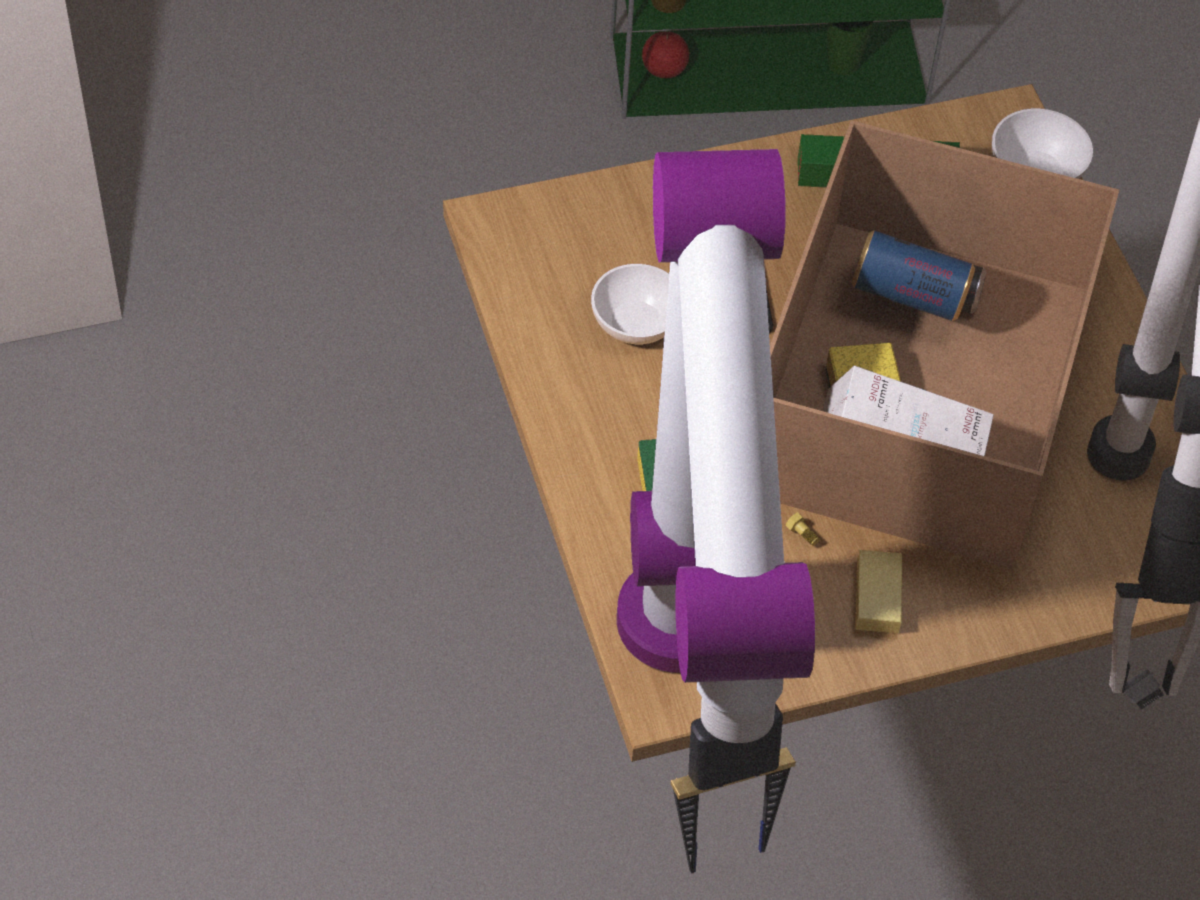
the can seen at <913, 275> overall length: 0.12 m
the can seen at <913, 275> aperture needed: 0.06 m
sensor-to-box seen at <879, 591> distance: 2.65 m
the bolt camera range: 2.70 m
